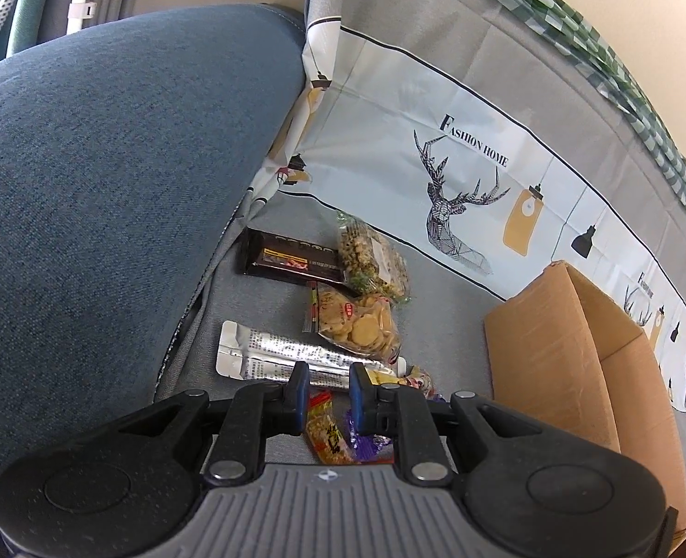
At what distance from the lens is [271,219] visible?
0.35 meters

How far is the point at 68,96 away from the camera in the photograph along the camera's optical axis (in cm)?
8.8

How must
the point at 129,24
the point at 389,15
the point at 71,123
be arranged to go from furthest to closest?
the point at 389,15 > the point at 129,24 > the point at 71,123

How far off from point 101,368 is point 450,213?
0.51m

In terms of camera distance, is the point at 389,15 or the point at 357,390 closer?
the point at 357,390

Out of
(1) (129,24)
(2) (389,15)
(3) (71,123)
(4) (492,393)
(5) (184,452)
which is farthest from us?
(2) (389,15)

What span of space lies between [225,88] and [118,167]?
0.11 m

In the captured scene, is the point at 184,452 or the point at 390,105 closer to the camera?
the point at 184,452

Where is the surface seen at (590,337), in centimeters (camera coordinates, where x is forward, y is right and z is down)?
(25.1, 22.6, 5.1)

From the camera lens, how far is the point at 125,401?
3.89 inches

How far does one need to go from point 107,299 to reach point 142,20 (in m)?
0.22

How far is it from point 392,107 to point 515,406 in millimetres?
422

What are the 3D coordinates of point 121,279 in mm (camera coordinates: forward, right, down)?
(98, -74, 0)

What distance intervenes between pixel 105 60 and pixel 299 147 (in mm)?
355

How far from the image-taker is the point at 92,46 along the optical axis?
112mm

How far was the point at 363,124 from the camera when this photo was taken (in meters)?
0.46

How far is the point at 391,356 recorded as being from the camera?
0.27 meters

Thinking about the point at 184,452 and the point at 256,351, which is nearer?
the point at 184,452

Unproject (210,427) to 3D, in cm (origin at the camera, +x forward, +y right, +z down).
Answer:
(8.1, -3.5, 4.0)

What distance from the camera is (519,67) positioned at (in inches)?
16.58

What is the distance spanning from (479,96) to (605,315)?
0.37 metres

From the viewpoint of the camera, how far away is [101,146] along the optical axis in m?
0.10

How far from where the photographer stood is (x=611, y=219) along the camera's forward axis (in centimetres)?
54.4
